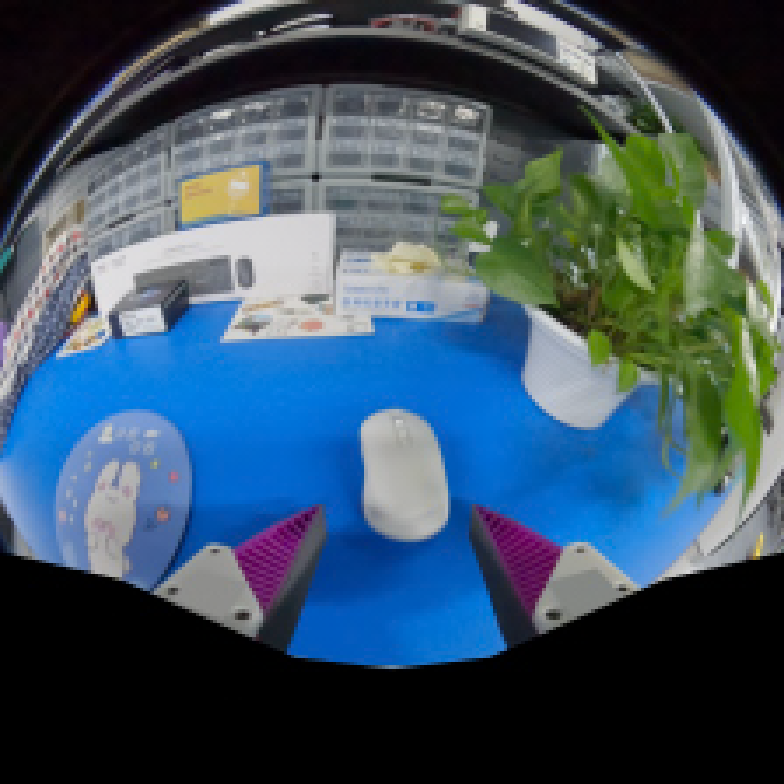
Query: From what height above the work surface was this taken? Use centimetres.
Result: 21.2 centimeters.
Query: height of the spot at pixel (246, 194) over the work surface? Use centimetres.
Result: 18.1 centimeters.
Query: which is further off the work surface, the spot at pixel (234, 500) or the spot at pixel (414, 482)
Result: The spot at pixel (414, 482).
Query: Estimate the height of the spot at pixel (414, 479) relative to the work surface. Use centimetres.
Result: 3.1 centimeters.
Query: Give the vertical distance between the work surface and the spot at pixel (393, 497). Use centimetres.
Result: 2.9 centimeters.
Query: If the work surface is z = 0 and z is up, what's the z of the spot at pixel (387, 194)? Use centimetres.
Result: 16.7 centimeters.
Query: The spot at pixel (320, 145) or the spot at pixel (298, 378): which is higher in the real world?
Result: The spot at pixel (320, 145).
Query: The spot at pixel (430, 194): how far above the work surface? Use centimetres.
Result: 17.4 centimeters.
